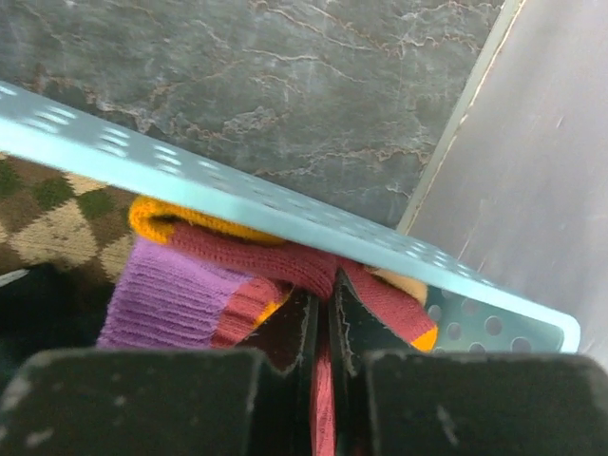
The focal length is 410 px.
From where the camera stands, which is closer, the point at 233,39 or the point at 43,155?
the point at 43,155

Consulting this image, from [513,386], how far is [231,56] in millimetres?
149

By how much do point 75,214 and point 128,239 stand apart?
0.75 inches

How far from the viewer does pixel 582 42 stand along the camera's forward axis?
0.593 ft

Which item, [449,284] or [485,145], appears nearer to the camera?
[449,284]

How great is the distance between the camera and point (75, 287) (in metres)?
0.153

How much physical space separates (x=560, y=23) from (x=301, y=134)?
142 mm

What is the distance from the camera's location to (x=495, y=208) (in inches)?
8.29

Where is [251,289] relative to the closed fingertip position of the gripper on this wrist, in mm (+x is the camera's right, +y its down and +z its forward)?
(-28, 6, 8)

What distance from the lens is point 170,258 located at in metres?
0.148

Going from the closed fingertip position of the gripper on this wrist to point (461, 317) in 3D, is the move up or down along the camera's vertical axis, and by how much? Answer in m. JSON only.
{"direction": "down", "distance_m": 0.026}

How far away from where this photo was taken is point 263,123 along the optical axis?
0.542ft

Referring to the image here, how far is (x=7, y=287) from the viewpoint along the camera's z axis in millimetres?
137

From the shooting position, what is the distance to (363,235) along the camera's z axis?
11.8 centimetres

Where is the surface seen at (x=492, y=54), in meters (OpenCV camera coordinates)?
(0.107, -0.099, 0.226)

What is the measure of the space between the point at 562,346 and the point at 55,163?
0.556 feet

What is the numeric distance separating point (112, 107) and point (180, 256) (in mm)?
57

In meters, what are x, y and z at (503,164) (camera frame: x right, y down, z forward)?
(0.106, -0.034, 0.212)

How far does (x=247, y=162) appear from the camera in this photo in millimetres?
169

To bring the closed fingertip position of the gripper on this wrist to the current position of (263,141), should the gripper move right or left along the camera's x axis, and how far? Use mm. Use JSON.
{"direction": "left", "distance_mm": 24}

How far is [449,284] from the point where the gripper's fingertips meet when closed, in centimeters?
4.7

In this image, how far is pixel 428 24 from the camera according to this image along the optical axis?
171 millimetres

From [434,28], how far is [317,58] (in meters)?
0.055

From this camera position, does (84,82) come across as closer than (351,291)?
No

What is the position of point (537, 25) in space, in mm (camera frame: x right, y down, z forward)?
(120, -105, 203)

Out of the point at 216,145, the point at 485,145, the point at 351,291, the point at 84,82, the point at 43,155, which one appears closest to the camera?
the point at 43,155

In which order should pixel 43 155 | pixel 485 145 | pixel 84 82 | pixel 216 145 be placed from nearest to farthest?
pixel 43 155 → pixel 84 82 → pixel 216 145 → pixel 485 145
